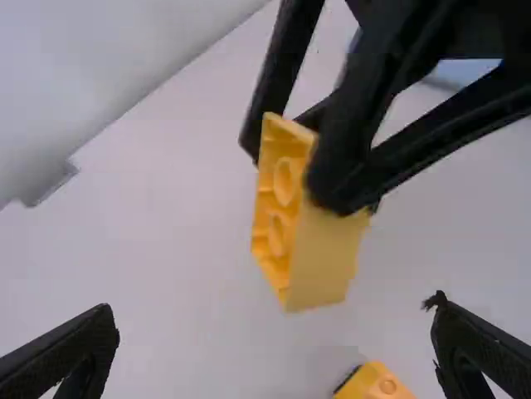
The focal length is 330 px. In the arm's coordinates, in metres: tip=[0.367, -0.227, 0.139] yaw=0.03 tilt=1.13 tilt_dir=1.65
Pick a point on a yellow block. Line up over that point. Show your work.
Yellow block: pixel (320, 258)
Going straight down, the gripper lands at: (274, 320)
Error right in the picture ≈ 0.014 m
Error up in the picture ≈ 0.008 m
Picture right, in the arm's axes = (cos(yaw), sin(yaw)) = (cos(0.03), sin(0.03)) = (1.000, 0.030)
Picture up, in the arm's axes = (-sin(yaw), cos(yaw)) = (-0.030, 1.000)
Move = error right * picture right + error up * picture up = 0.014 * (1.000, 0.030) + 0.008 * (-0.030, 1.000) = (0.014, 0.008) m
Target = tip + move = (0.367, -0.227) + (0.014, 0.008) = (0.381, -0.219) m
Length of the move = sqrt(0.014^2 + 0.008^2) = 0.016 m
Already lined up (within 0.02 m)? 0.016 < 0.02, so yes
